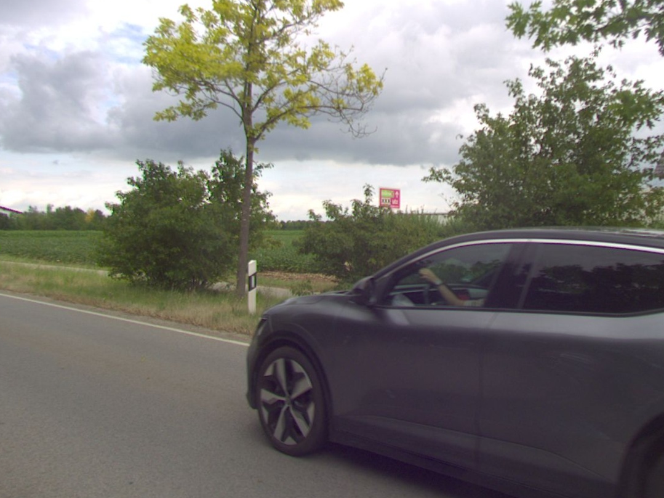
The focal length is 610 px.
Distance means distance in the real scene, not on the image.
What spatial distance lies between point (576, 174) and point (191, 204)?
8.84 m

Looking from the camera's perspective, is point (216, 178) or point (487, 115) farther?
point (216, 178)

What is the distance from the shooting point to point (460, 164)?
8.37 m

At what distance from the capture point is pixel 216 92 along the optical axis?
11647 mm

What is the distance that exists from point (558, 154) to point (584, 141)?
417 millimetres

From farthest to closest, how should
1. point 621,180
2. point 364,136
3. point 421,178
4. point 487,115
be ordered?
point 364,136
point 487,115
point 421,178
point 621,180

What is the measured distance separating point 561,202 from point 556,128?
3.62 feet

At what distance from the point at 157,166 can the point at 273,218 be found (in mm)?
2574

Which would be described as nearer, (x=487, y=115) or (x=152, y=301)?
(x=487, y=115)

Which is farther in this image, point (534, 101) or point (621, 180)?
point (534, 101)

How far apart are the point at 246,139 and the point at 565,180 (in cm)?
688

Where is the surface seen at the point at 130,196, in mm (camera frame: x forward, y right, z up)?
(14879, -4648, 1215)

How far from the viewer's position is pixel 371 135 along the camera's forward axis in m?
11.6

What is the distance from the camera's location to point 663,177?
6.77 m

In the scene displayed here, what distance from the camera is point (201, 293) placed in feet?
45.4

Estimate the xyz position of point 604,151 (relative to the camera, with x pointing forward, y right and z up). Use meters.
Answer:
(7.77, 3.62, 1.25)

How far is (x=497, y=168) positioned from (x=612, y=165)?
1.54 meters

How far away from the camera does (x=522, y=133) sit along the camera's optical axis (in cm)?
829

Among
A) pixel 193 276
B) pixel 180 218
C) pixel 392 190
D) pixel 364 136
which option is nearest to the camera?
pixel 364 136

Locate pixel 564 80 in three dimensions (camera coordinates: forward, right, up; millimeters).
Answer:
(8931, 3534, 2500)

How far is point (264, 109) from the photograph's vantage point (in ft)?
44.1

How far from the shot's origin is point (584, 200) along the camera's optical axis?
7.16 metres

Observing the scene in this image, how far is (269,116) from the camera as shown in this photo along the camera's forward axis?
12521mm
